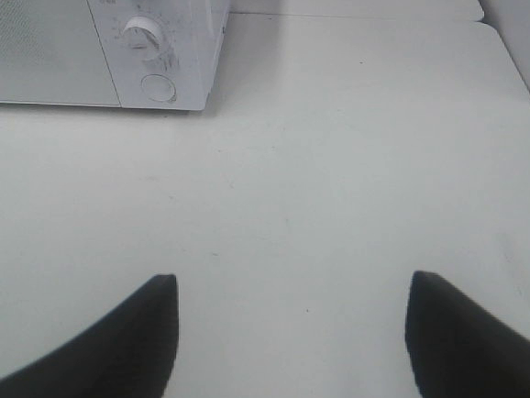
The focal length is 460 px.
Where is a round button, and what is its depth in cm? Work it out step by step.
Pixel: (158, 87)
Endpoints: (141, 88), (174, 88)
Size in pixels = 174 - 141 = 33 px
Real size ~ 3.6 cm
Distance = focal length * real size / size in pixels = 460 * 3.6 / 33 = 50.2 cm
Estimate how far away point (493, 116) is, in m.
0.552
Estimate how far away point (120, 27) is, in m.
0.439
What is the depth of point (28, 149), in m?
0.491
